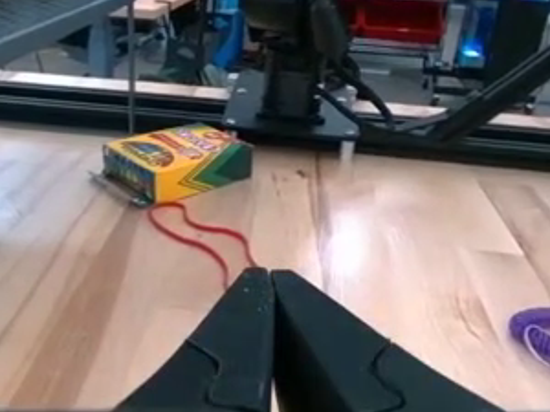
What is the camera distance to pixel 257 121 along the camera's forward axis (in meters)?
0.552

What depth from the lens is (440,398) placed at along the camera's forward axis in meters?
0.063

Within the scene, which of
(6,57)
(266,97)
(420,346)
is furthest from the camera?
(266,97)

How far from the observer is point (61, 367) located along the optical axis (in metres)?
0.271

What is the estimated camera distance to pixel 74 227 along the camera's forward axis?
0.389 meters

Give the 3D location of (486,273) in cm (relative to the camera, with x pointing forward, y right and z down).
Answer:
(38.9, 13.2, 4.3)

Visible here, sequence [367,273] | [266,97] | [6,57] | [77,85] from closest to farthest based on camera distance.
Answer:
[6,57] → [367,273] → [266,97] → [77,85]

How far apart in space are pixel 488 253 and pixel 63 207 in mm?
295

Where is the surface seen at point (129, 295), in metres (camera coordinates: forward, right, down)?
(0.327, -0.082, 0.050)

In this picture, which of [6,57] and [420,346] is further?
[420,346]

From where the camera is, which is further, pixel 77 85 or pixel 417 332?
pixel 77 85

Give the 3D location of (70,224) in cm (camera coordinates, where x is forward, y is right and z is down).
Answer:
(39.3, -14.0, 1.3)

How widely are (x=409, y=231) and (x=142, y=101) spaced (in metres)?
0.306

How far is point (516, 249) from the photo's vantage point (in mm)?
425

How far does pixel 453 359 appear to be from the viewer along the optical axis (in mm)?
310

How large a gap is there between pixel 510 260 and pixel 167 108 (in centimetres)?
34.4

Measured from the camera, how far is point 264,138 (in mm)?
555

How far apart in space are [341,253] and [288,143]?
7.45 inches

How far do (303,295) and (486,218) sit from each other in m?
0.401

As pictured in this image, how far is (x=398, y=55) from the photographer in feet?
12.494

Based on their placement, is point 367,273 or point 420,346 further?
point 367,273

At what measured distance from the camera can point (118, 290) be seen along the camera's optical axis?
332 mm

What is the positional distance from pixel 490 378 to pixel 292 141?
0.308m
